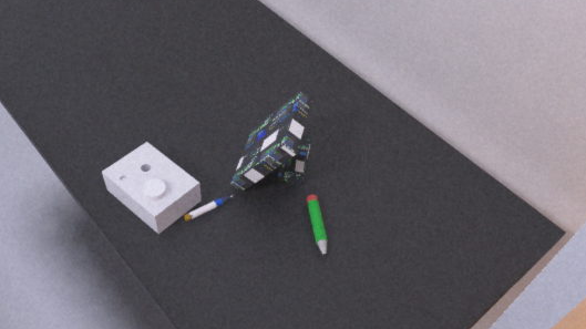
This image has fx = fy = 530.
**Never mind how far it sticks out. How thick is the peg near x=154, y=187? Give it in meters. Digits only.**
0.04

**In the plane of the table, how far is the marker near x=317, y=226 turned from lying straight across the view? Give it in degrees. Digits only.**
81

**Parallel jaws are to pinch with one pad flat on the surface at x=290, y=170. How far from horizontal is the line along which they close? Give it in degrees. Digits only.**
0

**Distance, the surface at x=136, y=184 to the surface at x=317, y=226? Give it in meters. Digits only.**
0.30

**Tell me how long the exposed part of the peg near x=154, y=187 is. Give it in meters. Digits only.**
0.01

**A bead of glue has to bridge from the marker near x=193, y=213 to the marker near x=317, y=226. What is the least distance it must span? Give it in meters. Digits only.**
0.12

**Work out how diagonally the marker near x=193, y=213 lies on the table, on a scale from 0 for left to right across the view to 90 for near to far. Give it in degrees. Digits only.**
35

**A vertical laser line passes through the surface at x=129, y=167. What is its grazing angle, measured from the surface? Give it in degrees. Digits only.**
90

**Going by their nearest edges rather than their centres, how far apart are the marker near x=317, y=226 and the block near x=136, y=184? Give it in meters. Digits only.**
0.18

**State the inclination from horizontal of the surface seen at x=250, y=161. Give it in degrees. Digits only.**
56

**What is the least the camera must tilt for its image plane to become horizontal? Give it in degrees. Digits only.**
41

